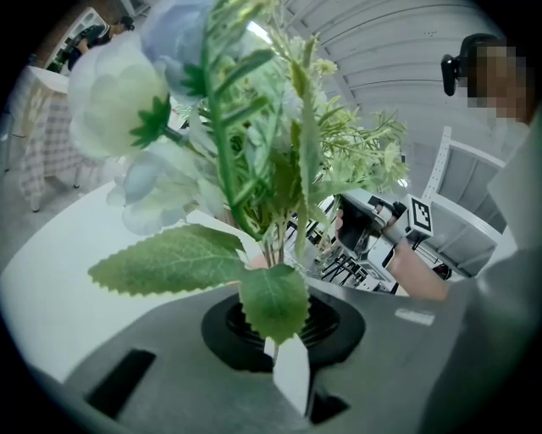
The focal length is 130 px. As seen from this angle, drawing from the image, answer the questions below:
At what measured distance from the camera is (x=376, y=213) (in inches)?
7.07

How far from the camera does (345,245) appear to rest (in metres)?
0.225

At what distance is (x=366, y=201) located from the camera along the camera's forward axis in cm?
18.8

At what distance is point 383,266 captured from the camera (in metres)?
0.157

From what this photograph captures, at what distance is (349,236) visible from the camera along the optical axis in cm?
22.3

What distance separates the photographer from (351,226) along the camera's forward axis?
0.738ft
